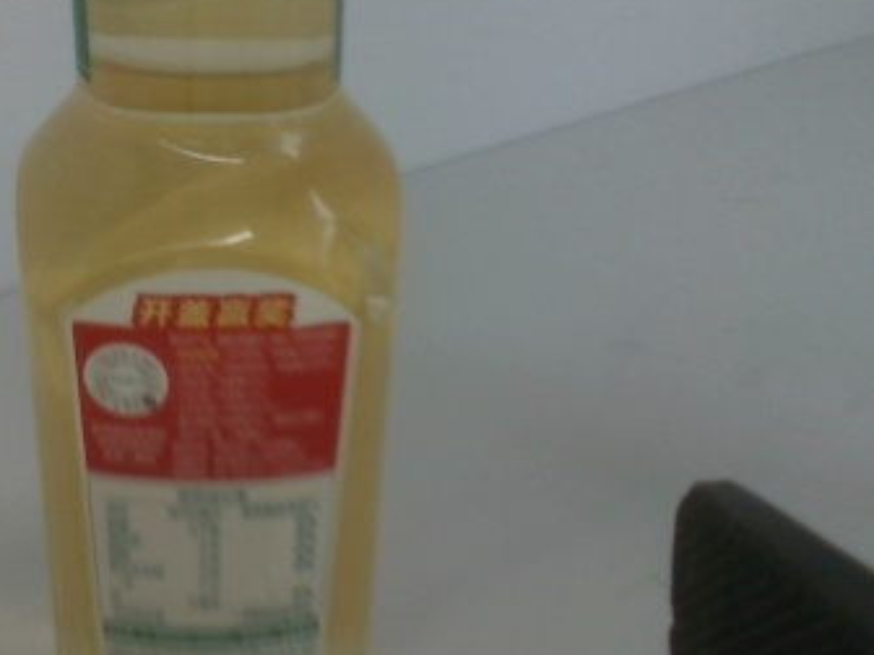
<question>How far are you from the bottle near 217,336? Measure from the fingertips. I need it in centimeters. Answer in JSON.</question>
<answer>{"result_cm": 6.2}</answer>
